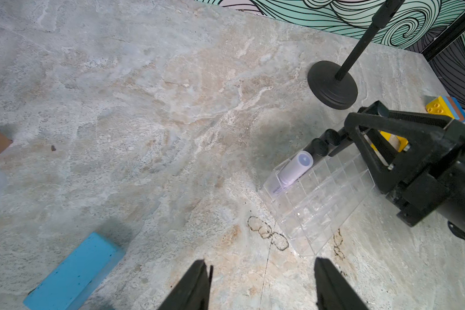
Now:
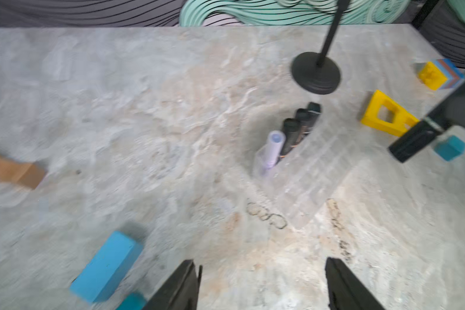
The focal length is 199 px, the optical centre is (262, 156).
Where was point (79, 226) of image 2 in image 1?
[45, 217]
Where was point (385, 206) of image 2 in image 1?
[386, 239]
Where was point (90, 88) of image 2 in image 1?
[80, 48]
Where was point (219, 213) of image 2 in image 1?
[217, 223]
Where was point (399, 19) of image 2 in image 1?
[413, 46]
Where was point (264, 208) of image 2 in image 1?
[266, 224]
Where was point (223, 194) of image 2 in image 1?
[223, 202]
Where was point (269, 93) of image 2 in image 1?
[283, 97]
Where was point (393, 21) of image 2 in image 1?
[407, 48]
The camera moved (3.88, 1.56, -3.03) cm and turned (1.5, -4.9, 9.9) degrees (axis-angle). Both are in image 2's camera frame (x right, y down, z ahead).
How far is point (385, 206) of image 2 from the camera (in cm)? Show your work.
Match in image 1: (386, 239)
Lens distortion: small, but non-square pixels can throw off triangulation
Estimated depth: about 31.3 cm
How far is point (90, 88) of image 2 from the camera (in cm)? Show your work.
Match in image 1: (80, 48)
Lens distortion: small, but non-square pixels can throw off triangulation
Estimated depth: about 33.1 cm
